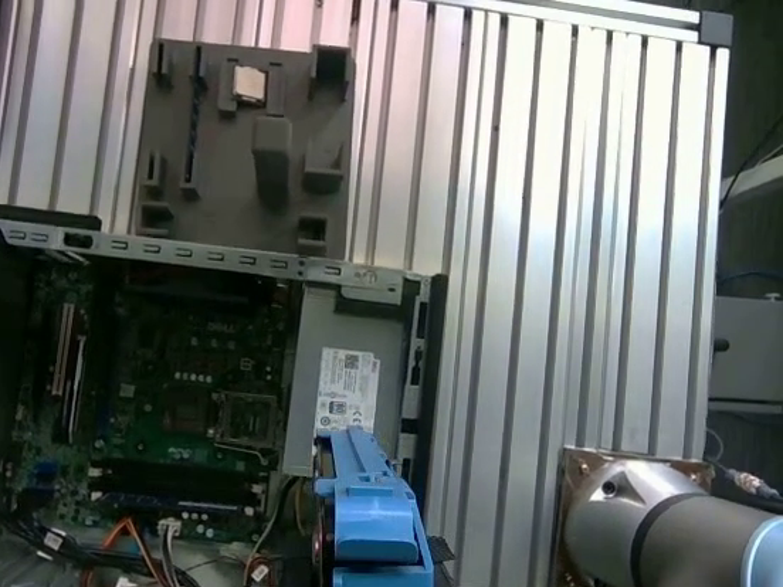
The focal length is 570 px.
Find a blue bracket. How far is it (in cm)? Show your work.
Position in the image: (383, 563)
Endpoints: (335, 559), (429, 550)
Span in pixels = √((429 - 335)² + (559 - 550)²) = 94 px
True span ≈ 2.1 cm
Depth = focal length × true span / span in pixels = 570 × 2.1 / 94 = 12.7 cm
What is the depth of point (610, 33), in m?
0.611
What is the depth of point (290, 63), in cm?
56.7
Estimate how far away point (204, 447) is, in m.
0.534
